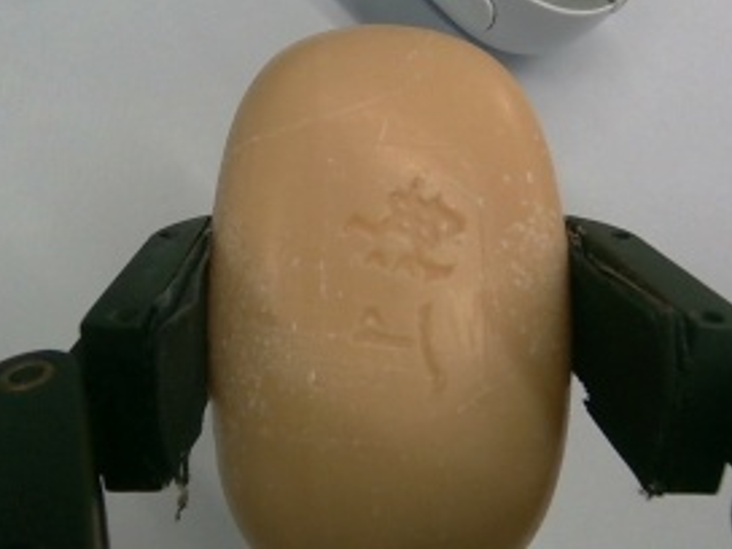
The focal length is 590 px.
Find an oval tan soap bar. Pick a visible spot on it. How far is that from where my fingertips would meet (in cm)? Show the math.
Where the fingertips would meet: pixel (384, 259), depth ≈ 11.2 cm
Oval tan soap bar: pixel (388, 300), depth ≈ 7.7 cm
Forward = object depth - fingertip depth = 7.7 - 11.2 = -3.5 cm
Right of the fingertips ≈ -0.2 cm
Down from the fingertips ≈ 0.3 cm
Distance = √(forward² + right² + down²) = √((-3.5)² + (-0.2)² + 0.3²) = 3.5 cm
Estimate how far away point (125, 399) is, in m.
0.069
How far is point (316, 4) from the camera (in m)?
0.253
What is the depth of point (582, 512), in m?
0.193
